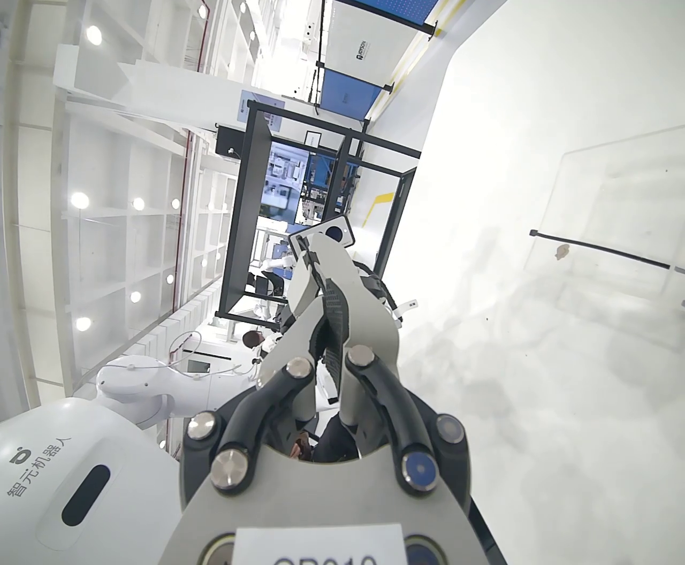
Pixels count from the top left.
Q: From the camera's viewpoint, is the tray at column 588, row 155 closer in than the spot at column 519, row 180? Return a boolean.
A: true
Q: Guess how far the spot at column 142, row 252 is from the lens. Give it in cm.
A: 316.5 cm
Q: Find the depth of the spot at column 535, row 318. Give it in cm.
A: 22.9 cm
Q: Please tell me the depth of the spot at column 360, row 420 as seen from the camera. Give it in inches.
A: 3.3 in
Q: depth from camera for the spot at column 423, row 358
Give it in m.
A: 0.385 m
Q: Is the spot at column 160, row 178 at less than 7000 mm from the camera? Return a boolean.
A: true
